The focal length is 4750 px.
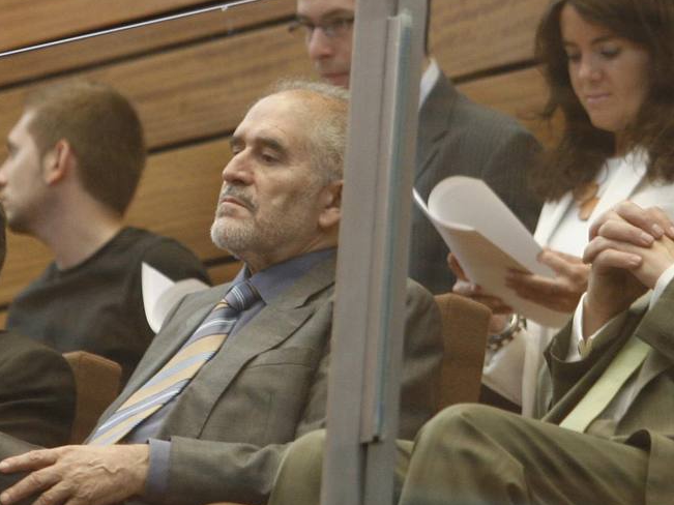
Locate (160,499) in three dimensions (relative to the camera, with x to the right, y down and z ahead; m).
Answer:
(-0.20, 0.28, 5.34)

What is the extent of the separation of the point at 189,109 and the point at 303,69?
257 millimetres

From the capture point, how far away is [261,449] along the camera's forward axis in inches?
212

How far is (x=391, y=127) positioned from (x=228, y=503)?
464 millimetres

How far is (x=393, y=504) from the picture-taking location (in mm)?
4886

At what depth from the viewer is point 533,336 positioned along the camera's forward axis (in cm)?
498

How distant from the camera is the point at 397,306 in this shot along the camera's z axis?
504 centimetres

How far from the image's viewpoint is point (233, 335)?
19.3 ft

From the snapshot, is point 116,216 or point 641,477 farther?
point 116,216

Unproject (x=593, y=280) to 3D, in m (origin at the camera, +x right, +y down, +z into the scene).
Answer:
(0.27, 0.03, 5.00)

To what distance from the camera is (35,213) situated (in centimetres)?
622

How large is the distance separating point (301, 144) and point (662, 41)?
0.75 meters

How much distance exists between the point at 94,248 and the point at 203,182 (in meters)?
0.38

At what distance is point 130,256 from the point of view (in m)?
5.95

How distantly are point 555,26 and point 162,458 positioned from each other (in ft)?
2.70

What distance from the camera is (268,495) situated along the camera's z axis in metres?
5.17

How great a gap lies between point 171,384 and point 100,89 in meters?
0.36

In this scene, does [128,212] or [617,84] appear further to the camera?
[128,212]

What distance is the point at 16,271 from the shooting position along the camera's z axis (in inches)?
244

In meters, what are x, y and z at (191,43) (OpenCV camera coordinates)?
(-0.17, -0.24, 5.46)

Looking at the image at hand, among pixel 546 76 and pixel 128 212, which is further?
pixel 128 212
